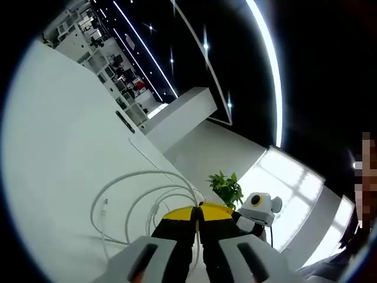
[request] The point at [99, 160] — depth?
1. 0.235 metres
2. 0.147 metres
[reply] 2
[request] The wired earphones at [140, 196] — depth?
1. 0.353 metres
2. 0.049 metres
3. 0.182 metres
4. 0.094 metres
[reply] 3
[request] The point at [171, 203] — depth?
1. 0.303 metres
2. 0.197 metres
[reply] 1
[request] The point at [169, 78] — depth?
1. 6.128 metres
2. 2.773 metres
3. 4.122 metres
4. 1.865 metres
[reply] 3
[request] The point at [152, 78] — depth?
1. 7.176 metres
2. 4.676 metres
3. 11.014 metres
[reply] 2
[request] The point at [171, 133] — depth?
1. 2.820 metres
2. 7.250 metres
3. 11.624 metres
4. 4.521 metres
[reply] 1
